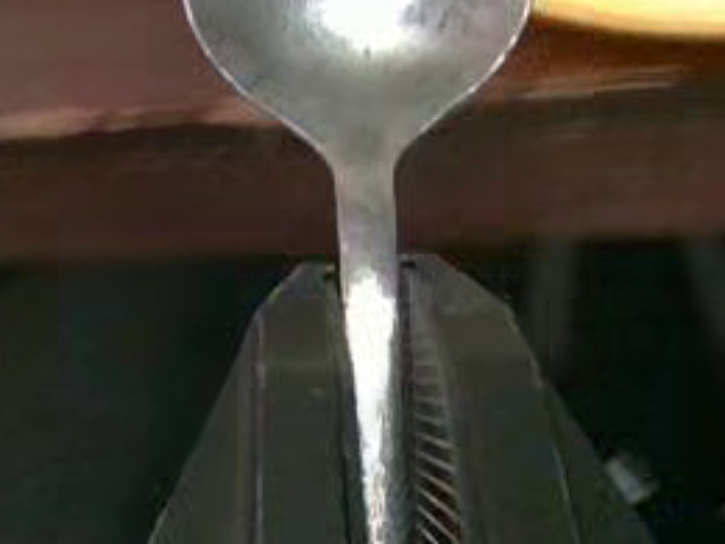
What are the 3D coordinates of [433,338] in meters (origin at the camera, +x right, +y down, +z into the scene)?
(0.005, 0.005, 0.092)

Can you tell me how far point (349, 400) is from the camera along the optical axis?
3.30 inches

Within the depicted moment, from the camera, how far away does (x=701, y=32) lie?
14.08 inches

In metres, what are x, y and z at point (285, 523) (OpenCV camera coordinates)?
(-0.005, 0.016, 0.073)

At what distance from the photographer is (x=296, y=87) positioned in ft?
0.404

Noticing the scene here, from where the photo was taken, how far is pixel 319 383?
8.4cm

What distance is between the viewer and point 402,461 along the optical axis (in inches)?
3.29

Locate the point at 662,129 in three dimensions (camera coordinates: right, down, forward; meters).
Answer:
(0.097, -0.047, 0.378)

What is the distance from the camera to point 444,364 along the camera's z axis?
8.9cm

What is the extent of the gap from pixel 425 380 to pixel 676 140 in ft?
1.025

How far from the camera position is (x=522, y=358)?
90 millimetres

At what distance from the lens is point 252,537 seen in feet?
0.236

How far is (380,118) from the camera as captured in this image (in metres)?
0.121
